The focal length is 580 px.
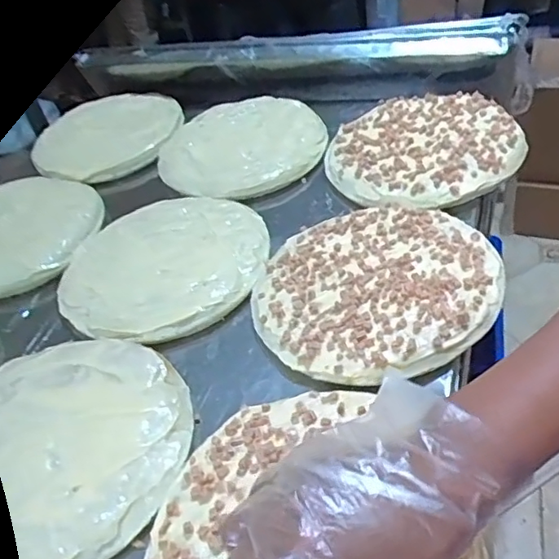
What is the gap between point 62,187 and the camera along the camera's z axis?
67.3cm

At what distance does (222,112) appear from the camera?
71.3 centimetres

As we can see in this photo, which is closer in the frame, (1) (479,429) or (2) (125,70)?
(1) (479,429)

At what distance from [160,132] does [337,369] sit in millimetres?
410

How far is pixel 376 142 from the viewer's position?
2.065 feet

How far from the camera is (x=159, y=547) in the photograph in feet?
1.14

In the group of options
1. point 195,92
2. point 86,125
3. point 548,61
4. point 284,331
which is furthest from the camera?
point 548,61

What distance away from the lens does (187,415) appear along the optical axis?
0.43m

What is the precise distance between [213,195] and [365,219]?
0.17m

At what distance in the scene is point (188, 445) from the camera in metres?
0.41

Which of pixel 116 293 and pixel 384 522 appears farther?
pixel 116 293

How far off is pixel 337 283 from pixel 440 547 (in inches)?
10.28

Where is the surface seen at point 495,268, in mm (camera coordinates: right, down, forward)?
(174, -9, 464)

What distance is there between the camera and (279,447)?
1.224 feet

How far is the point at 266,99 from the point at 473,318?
1.399 ft

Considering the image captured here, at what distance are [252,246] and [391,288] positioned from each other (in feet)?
0.48

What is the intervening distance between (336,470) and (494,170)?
395 millimetres

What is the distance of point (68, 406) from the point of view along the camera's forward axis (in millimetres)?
437

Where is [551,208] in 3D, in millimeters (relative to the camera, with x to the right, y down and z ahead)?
(738, -194, 1564)

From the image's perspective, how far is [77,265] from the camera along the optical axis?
1.855 feet

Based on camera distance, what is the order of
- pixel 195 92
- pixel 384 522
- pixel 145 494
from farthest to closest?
pixel 195 92 → pixel 145 494 → pixel 384 522

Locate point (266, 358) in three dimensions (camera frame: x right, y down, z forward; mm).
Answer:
(-11, 65, 476)

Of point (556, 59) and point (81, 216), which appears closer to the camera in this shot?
point (81, 216)
